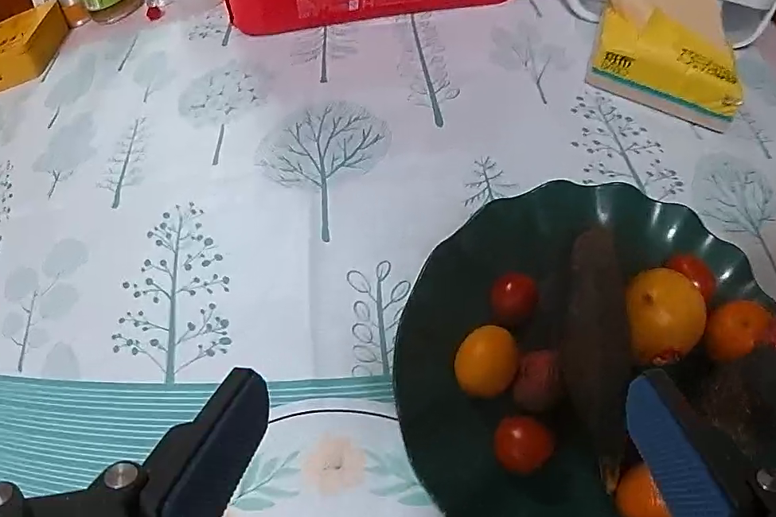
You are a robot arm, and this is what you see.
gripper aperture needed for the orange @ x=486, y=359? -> 32 mm
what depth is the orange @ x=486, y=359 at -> 233 mm
